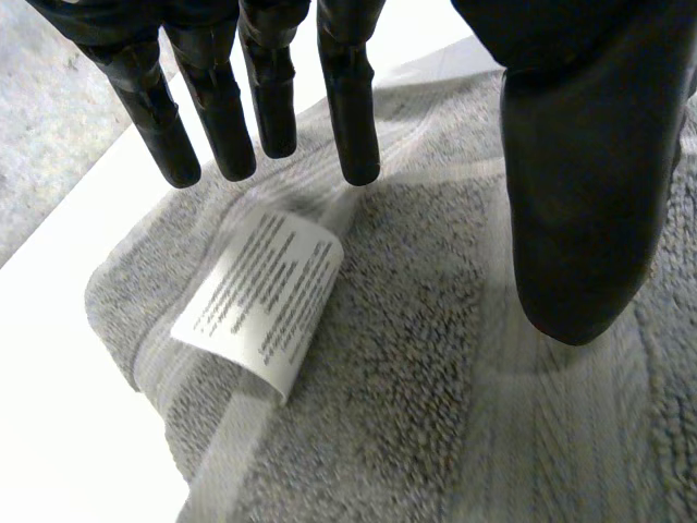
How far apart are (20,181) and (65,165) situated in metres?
0.063

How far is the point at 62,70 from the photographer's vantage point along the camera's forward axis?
0.591 m

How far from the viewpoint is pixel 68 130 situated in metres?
0.592

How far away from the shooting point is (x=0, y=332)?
1.309 ft

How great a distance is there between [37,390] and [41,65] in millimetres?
482

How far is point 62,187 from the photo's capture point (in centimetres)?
57.9

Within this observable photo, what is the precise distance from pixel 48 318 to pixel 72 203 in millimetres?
239

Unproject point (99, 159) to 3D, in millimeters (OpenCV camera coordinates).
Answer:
(-367, -155, 622)

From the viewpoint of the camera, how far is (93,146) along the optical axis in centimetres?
61.9

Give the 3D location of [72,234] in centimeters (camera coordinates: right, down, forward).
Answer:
(-31.2, -3.4, 47.7)

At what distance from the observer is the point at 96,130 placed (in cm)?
62.5

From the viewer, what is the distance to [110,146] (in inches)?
25.14

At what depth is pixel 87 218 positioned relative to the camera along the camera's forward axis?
48.5 cm

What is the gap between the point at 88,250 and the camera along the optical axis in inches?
16.79

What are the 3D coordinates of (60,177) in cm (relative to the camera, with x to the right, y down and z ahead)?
(-39.5, -12.1, 57.9)
